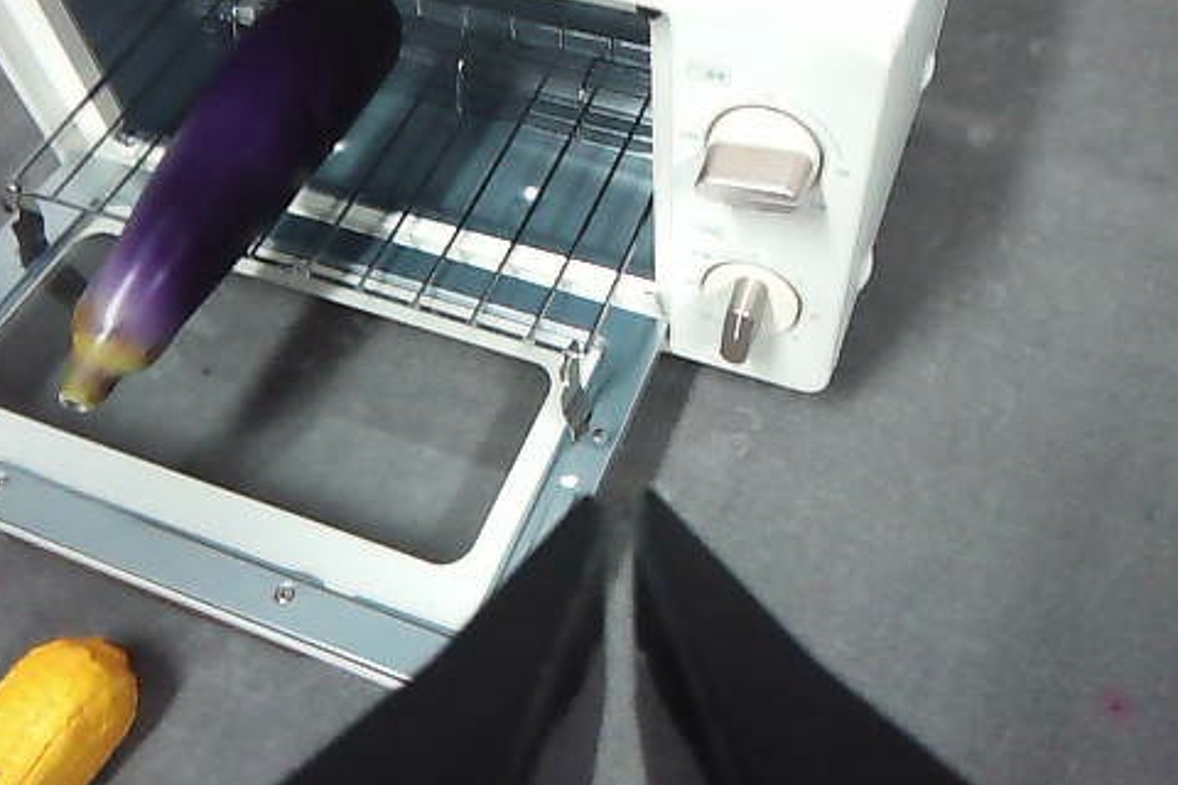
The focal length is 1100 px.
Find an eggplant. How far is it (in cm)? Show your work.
Location: (229, 180)
Opposite edges: (162, 152), (267, 229)
Size in the image = sqrt((267 - 162)**2 + (229 - 152)**2) = 130 px
True size ~ 4.8 cm
Distance = focal length * true size / size in the image = 1100 * 4.8 / 130 = 40.6 cm
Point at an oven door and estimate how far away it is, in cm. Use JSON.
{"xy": [180, 462], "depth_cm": 45.2}
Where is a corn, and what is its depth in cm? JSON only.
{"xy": [18, 744], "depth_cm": 34.8}
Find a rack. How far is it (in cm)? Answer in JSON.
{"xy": [474, 180], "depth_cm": 52.5}
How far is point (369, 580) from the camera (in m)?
0.404
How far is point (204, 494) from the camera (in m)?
0.425
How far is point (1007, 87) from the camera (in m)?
0.574
